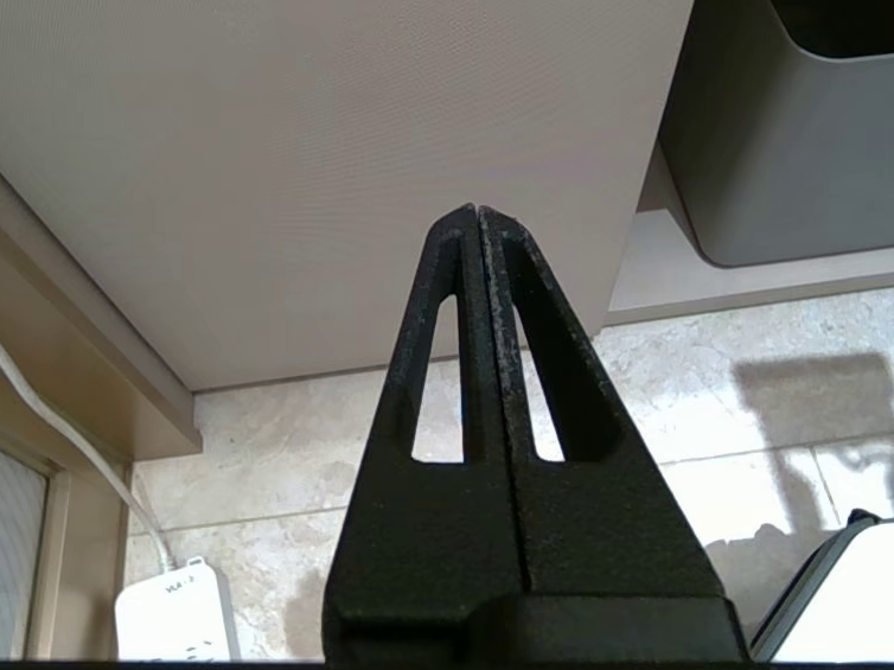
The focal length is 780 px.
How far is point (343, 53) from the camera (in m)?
0.411
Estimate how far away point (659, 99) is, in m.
0.473
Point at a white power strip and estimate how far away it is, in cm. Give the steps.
Pixel: (176, 627)
Edge pixels: (115, 617), (231, 607)
Apparent size = √((231 − 115)² + (617 − 607)²) = 116 px
Actual size ≈ 10.6 cm
Distance from the camera = focal length × actual size ÷ apparent size = 780 × 10.6 ÷ 116 = 71.3 cm
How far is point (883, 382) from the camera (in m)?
0.737
